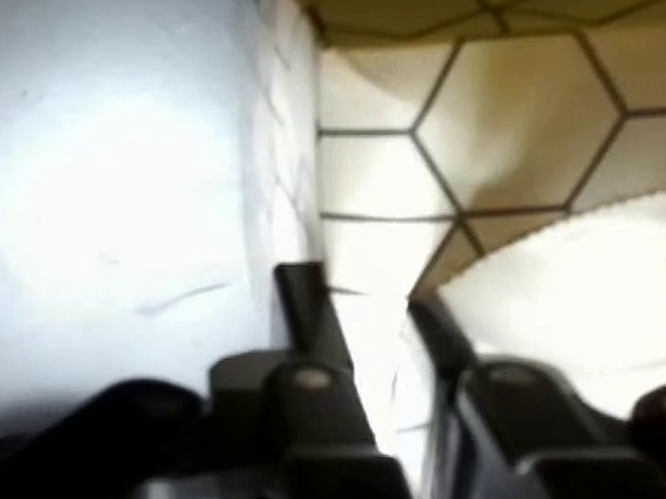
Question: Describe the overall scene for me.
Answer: This is a blurry close-up with black gripper fingers reaching in from the bottom. A bright, bluish-white surface fills the left side, while a pale surface with dark geometric lines takes up much of the right. A white piece with a curved edge lies at the right, and the upper area has a yellowish-brown tint.

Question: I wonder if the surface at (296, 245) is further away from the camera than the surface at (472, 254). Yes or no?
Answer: Yes.

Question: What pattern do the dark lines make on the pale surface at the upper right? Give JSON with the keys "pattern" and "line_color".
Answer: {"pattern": "hexagons, some with lines dividing them", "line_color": "dark brown or black"}

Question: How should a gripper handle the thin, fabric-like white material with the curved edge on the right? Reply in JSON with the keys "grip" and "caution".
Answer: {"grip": "pinch the edge gently between the fingertips", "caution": "avoid pulling hard or snagging the edge"}

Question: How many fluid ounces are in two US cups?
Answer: Two US cups hold 16 US fluid ounces.

